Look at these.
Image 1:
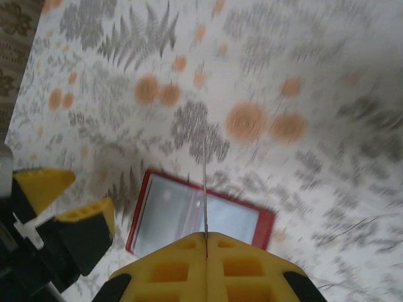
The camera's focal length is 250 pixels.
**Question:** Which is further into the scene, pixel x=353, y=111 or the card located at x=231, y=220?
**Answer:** the card located at x=231, y=220

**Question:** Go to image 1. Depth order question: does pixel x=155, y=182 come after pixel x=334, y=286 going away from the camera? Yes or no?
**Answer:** yes

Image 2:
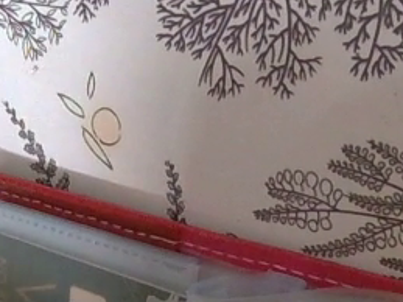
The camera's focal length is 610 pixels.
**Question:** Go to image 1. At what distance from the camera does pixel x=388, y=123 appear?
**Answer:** ~0.188 m

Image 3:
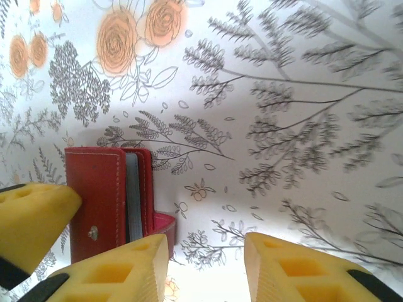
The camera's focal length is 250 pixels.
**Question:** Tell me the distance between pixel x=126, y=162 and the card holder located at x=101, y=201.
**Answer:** ~0.029 m

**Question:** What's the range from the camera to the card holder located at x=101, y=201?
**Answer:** ~0.147 m

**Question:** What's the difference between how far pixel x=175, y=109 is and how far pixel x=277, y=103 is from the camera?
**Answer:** ~0.031 m

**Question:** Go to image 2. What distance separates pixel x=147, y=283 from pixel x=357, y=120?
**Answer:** ~0.046 m

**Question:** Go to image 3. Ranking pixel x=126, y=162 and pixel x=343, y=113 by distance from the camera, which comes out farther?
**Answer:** pixel x=126, y=162

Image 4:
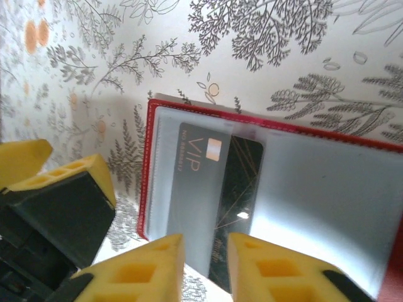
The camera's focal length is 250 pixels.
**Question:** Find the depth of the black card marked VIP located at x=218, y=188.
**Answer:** ~0.142 m

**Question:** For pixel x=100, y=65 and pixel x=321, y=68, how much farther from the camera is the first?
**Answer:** ~0.108 m

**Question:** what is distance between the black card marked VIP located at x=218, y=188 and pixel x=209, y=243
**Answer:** ~0.035 m

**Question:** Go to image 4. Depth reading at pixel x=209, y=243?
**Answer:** ~0.149 m

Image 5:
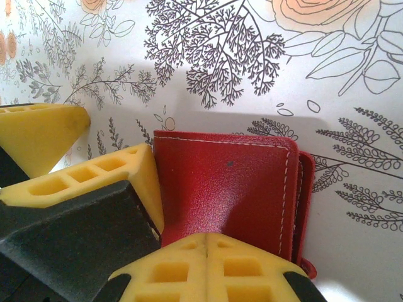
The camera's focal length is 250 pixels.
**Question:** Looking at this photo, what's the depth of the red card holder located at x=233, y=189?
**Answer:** ~0.089 m

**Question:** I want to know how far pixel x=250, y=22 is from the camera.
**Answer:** ~0.098 m

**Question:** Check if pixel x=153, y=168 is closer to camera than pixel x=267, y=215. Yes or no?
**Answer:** no

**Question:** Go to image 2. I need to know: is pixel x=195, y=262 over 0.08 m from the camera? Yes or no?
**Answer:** yes

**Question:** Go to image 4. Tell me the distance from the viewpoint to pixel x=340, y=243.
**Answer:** ~0.107 m

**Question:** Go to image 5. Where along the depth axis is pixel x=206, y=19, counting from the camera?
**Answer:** ~0.110 m

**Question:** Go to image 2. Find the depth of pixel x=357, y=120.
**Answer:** ~0.091 m

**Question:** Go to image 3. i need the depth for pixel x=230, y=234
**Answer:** ~0.127 m

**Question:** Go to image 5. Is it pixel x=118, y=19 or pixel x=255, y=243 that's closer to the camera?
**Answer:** pixel x=255, y=243

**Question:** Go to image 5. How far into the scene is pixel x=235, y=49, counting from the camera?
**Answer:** ~0.103 m

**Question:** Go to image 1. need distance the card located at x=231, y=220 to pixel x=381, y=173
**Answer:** ~0.131 m

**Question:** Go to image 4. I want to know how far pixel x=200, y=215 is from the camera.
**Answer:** ~0.151 m

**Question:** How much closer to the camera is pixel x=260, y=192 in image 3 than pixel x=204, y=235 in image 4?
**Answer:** 0.036 m

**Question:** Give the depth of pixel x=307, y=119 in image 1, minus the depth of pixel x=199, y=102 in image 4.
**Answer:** 0.069 m

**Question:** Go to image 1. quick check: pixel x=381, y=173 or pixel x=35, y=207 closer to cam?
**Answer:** pixel x=381, y=173

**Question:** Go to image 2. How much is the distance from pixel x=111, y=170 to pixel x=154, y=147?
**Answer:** ~0.012 m

